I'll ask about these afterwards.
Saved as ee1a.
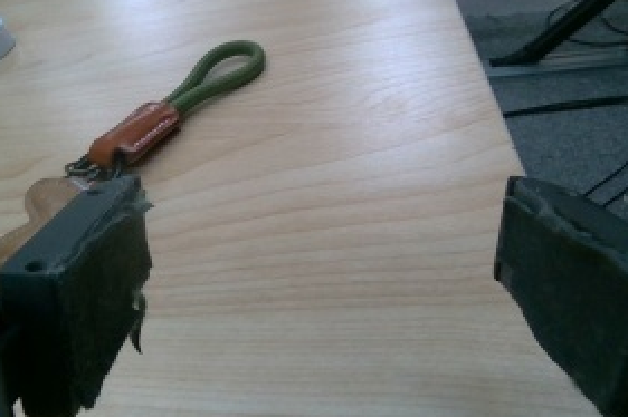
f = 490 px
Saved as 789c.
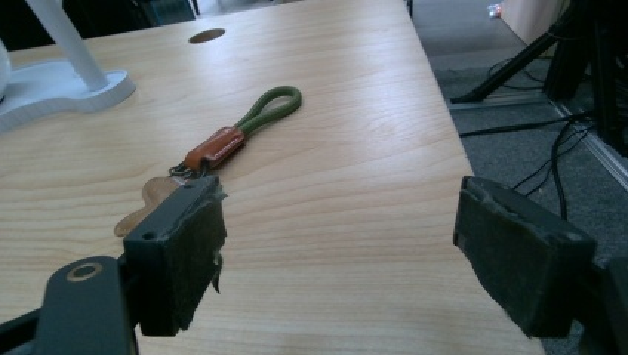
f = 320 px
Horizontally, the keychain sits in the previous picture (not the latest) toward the left.
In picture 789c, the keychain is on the left.
